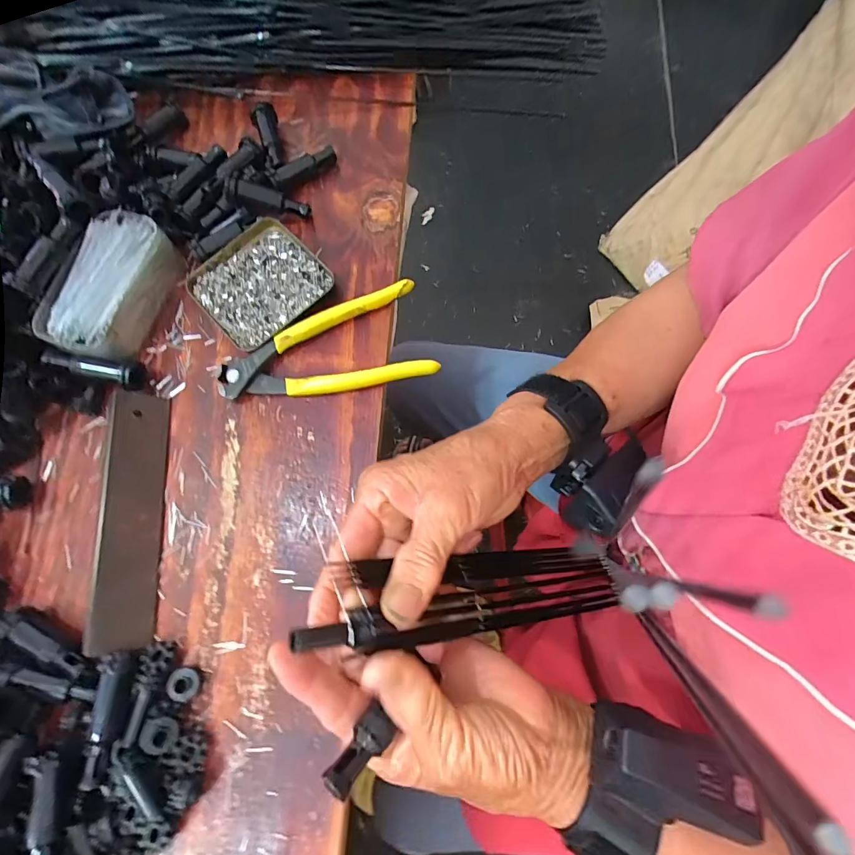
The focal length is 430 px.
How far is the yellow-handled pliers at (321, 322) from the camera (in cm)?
32.7
